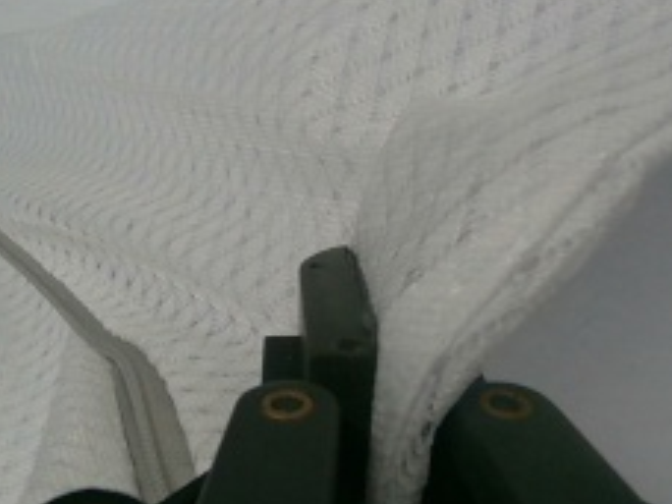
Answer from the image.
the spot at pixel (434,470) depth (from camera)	7 cm
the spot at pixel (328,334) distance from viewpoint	8 cm
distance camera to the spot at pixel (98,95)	23 cm
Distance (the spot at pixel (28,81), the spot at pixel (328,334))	23 cm
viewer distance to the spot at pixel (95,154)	22 cm
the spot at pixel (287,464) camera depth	6 cm
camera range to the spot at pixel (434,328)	8 cm
